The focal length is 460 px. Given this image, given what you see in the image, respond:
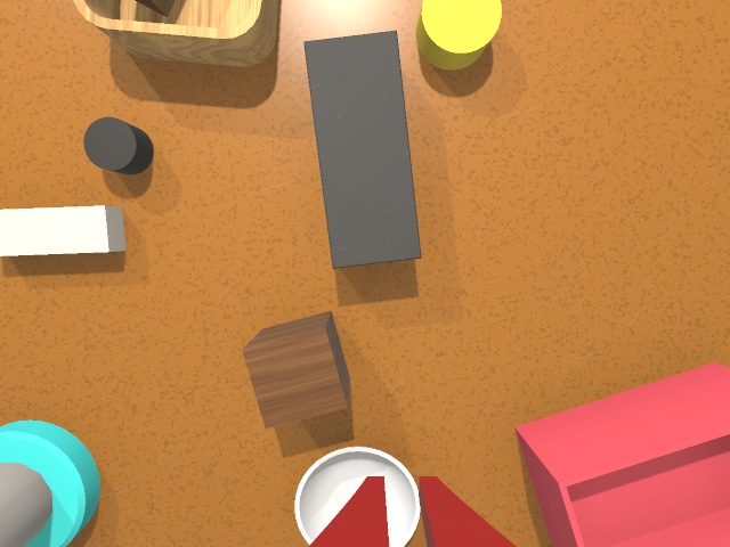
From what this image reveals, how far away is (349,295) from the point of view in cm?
30.4

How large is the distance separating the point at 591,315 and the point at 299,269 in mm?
196

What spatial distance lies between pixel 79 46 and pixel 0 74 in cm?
5.3

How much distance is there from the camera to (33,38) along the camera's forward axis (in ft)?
0.939

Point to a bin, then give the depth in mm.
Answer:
[645,491], 315 mm

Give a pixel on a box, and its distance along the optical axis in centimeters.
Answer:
(363, 148), 25.6 centimeters

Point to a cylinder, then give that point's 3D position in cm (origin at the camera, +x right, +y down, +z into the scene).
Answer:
[456,31], at (5.2, -13.7, 26.1)

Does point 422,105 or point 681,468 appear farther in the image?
point 681,468

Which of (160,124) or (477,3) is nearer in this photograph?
(477,3)

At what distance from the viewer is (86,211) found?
27.7cm

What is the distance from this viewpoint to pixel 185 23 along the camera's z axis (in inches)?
11.16

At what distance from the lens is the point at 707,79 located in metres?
0.293

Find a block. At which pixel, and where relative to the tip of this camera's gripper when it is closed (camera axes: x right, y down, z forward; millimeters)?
[298, 369], offset (-47, -10, 118)

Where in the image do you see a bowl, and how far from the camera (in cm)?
(341, 483), 31.2 cm

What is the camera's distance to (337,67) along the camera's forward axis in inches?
9.91

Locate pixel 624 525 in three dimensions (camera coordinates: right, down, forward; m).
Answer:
(0.179, 0.174, 0.317)

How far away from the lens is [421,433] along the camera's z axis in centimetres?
31.3

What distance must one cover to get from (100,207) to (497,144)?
248 millimetres

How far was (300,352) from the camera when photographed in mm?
253

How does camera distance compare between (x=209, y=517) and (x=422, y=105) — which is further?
(x=209, y=517)

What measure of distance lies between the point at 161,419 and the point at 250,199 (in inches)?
6.28

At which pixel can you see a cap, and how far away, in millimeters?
[118,146], 270 millimeters

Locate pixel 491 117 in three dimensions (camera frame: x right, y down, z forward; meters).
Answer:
(0.080, -0.099, 0.294)
